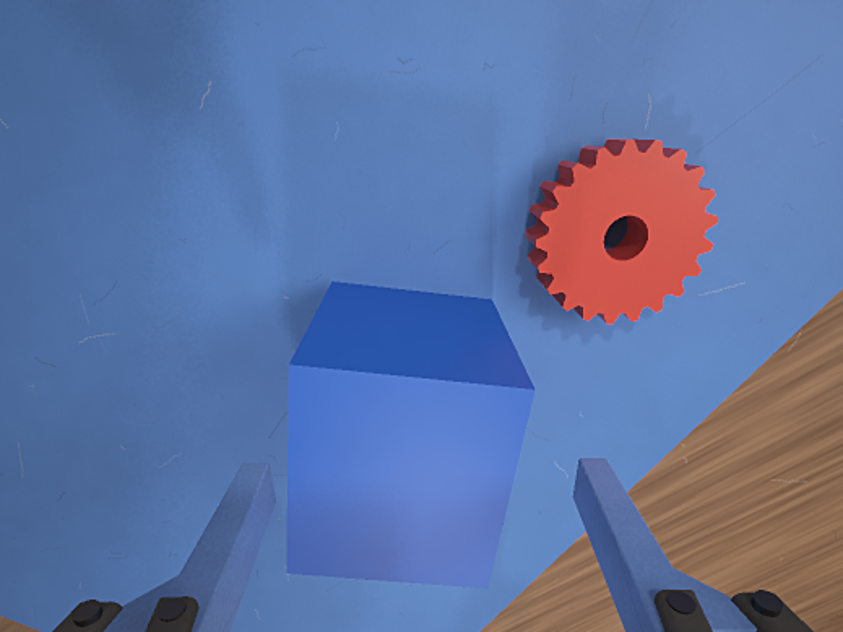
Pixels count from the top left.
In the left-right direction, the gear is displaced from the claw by 2.8 inches to the right.
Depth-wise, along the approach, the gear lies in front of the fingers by 2.3 inches.
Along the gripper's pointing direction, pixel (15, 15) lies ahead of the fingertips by 3.0 inches.
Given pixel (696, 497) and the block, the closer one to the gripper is the block.
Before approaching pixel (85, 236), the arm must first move 4.5 inches to the left and 1.8 inches up.
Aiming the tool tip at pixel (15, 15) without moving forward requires 4.6 inches to the left and 4.3 inches up.
